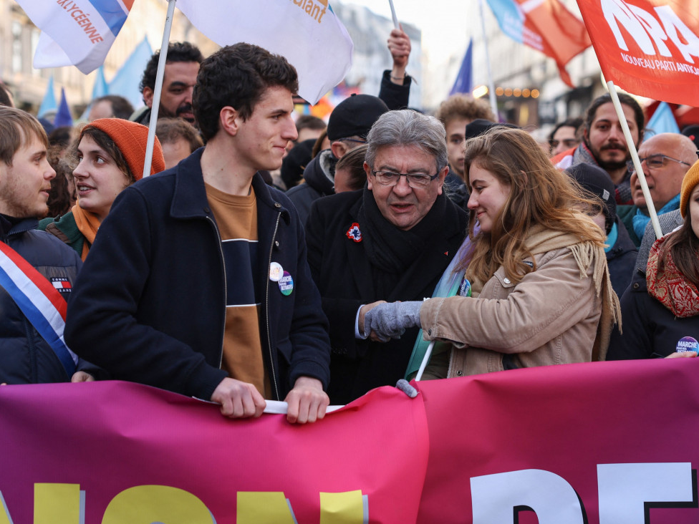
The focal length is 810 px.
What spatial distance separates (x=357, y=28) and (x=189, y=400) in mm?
53329

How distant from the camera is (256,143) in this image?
9.26ft

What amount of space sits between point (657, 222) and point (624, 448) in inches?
45.7

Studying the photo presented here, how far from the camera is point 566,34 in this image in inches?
322

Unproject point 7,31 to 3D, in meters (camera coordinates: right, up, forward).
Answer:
(-15.50, 10.44, 37.12)

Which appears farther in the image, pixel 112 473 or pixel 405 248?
pixel 405 248

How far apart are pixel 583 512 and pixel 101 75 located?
12.7 m

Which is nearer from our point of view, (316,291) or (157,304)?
(157,304)

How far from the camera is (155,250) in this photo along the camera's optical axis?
2.66 m

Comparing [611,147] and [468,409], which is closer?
[468,409]

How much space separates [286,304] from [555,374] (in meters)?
1.00

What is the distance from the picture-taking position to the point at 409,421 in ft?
9.14

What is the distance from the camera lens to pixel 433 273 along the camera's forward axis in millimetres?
3552

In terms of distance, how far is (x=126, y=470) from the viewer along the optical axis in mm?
2643

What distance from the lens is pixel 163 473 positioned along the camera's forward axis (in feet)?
8.64

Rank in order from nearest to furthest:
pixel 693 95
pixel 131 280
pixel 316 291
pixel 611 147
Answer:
1. pixel 131 280
2. pixel 316 291
3. pixel 693 95
4. pixel 611 147

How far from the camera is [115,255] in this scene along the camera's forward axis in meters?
2.57

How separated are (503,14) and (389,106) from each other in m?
3.72

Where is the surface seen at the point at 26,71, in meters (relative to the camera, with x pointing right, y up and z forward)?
(-15.59, 9.19, 39.55)

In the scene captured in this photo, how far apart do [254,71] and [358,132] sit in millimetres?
2301

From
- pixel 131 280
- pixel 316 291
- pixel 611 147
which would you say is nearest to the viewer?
pixel 131 280

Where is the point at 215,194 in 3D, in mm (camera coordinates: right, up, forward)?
(-465, 235, 2829)

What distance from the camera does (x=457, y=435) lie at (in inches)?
111
